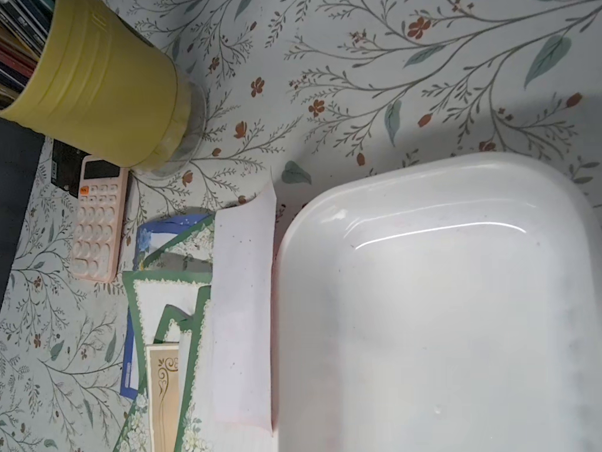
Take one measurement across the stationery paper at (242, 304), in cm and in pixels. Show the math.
Actual span ≈ 14.5 cm
Edge pixels: (240, 422), (244, 204)
Span in pixels = √((244 − 240)² + (422 − 204)²) = 218 px
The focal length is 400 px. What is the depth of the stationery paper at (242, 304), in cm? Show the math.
Distance = focal length × actual span ÷ span in pixels = 400 × 14.5 ÷ 218 = 26.6 cm
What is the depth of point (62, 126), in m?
0.311
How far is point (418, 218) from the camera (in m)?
0.262
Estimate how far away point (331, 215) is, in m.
0.256
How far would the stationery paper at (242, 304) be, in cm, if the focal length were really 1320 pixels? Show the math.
Distance = focal length × actual span ÷ span in pixels = 1320 × 14.5 ÷ 218 = 87.8 cm
